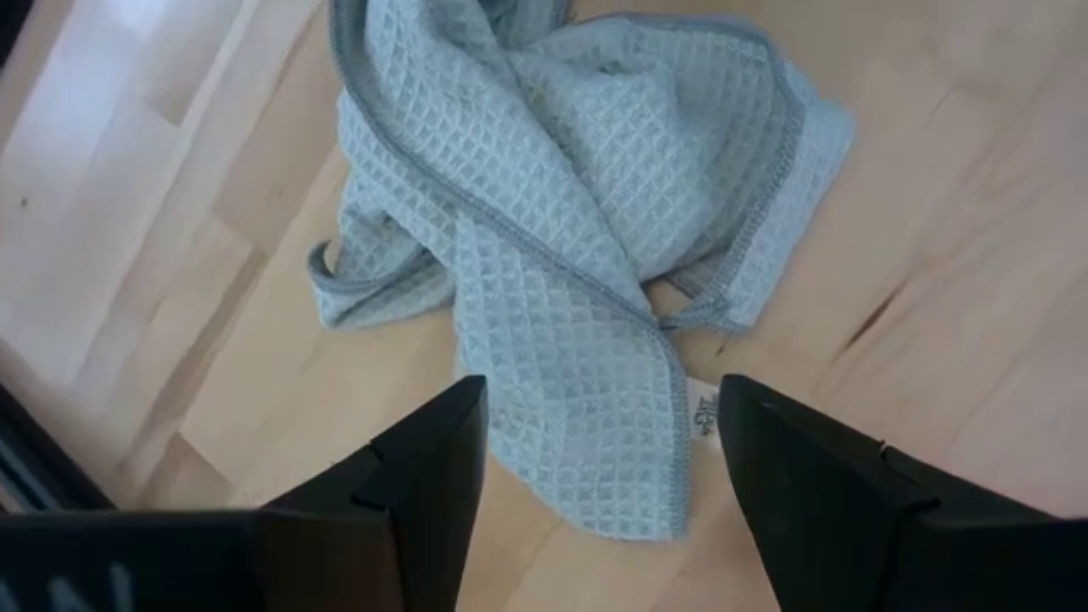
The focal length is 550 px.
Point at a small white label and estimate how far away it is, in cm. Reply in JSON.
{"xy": [701, 390], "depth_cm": 22.0}
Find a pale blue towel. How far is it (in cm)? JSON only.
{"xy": [595, 155], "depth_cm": 21.4}
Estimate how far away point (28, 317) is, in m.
0.327
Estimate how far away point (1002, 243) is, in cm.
19.6
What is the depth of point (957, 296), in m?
0.199
